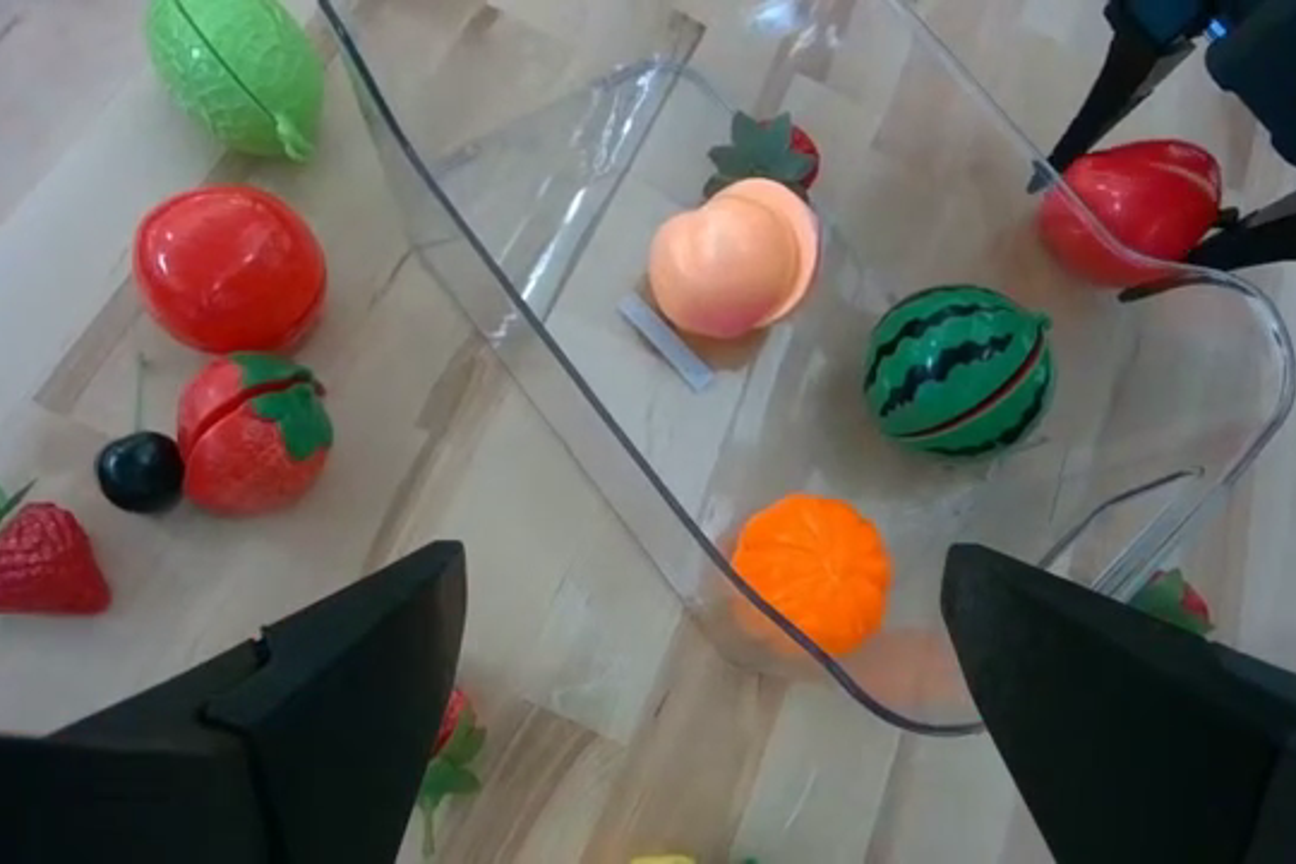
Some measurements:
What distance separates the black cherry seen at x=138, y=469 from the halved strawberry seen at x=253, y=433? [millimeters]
42 mm
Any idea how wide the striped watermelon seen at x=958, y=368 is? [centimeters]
5.9 cm
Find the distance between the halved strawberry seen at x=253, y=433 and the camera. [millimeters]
216 mm
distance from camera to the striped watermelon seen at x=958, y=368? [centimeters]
24.7 cm
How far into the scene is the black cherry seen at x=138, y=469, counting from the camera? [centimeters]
22.6 cm
